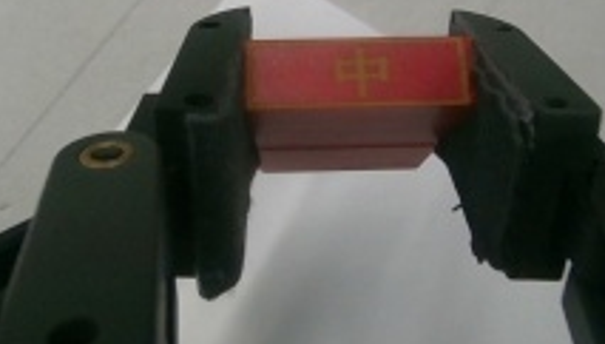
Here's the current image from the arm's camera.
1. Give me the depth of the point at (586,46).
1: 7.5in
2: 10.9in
1
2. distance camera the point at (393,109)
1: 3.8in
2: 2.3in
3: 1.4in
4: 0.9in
1
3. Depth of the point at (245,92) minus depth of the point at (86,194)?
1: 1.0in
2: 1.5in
1
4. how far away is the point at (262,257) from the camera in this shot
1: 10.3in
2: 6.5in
2
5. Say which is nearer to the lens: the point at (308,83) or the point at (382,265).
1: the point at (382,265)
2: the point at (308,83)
2
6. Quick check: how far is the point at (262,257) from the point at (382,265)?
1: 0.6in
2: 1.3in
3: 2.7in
2
